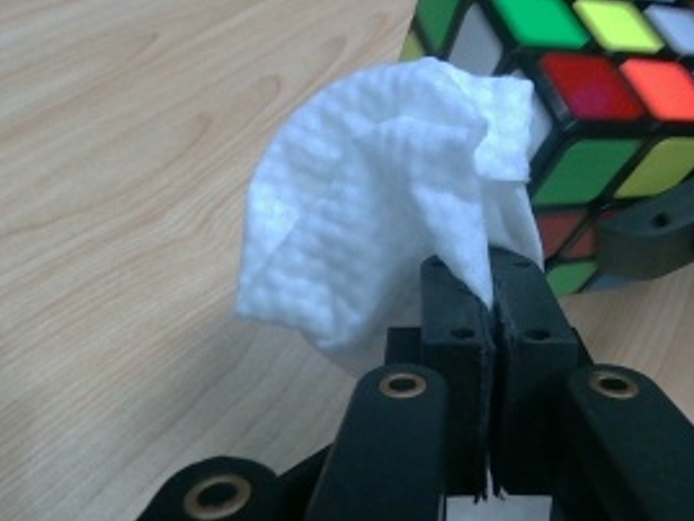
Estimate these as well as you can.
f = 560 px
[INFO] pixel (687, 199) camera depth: 3.8 in
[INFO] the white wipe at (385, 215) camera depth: 3.9 in
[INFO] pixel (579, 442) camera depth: 2.5 in
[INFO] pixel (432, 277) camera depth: 3.7 in
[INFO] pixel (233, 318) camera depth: 7.8 in
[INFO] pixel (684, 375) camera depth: 7.5 in
